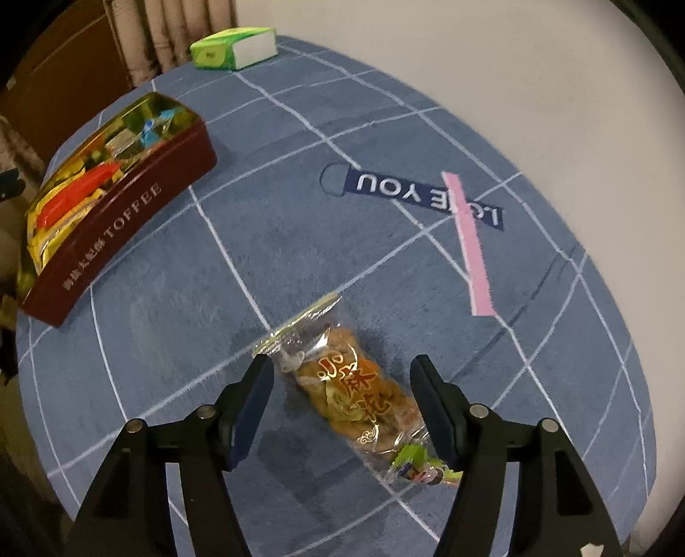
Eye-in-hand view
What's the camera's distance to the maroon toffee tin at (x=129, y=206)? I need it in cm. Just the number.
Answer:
15.0
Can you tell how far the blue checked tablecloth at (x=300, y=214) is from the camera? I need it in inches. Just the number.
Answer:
7.1
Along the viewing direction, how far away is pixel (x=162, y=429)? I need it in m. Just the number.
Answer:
0.064
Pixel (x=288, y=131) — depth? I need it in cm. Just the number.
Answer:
21.7
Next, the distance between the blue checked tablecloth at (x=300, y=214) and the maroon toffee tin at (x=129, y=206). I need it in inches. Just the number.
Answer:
5.6
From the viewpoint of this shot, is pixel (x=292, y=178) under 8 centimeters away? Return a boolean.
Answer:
False
